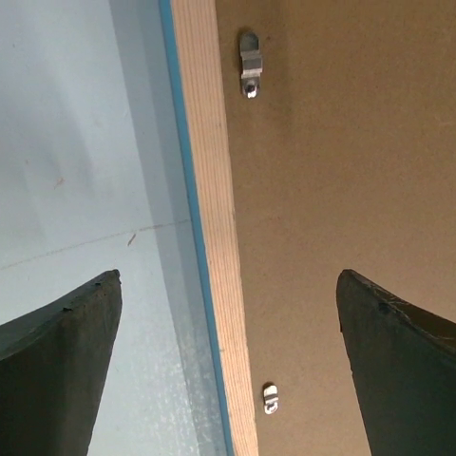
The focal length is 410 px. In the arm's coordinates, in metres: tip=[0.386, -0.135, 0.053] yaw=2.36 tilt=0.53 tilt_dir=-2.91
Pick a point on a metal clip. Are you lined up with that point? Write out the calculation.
Metal clip: pixel (250, 42)
Where the gripper would land: (204, 241)
Error right in the picture ≈ 0.019 m
Error up in the picture ≈ 0.079 m
Picture right, in the arm's axes = (cos(yaw), sin(yaw)) = (cos(2.36), sin(2.36)) = (-0.710, 0.704)
Picture up, in the arm's axes = (-sin(yaw), cos(yaw)) = (-0.704, -0.710)
Move = error right × picture right + error up × picture up = 0.019 × (-0.710, 0.704) + 0.079 × (-0.704, -0.710) = (-0.069, -0.043) m
New position = tip + move = (0.386, -0.135) + (-0.069, -0.043) = (0.317, -0.178) m
Distance to move = √((-0.069)² + (-0.043)²) = 0.081 m
Lined up (within 0.02 m)? 0.081 ≥ 0.02, so no
